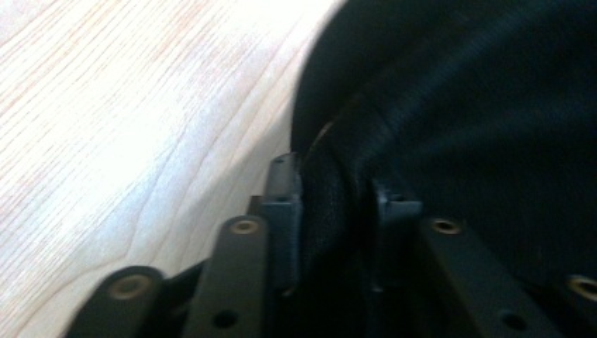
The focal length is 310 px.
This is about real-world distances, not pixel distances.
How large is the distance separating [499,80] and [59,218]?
0.617ft

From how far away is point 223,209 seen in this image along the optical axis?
13.2 centimetres

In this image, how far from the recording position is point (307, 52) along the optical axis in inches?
5.22

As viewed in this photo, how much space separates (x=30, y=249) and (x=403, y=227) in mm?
148

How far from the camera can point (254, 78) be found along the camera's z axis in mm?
137

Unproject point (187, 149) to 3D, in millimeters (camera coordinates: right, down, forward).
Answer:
(-48, -8, 133)

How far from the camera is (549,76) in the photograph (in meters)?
0.121

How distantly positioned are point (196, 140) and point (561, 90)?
0.151 meters

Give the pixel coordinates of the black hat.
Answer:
[338, 204]

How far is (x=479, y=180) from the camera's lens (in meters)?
0.123

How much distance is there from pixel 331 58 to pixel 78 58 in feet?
0.362

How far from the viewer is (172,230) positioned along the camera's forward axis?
0.427 ft

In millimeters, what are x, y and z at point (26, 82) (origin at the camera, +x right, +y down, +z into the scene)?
(-117, -37, 131)

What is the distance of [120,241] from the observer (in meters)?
0.128

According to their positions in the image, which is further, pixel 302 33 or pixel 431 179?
pixel 302 33

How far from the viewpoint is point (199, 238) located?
13.0cm
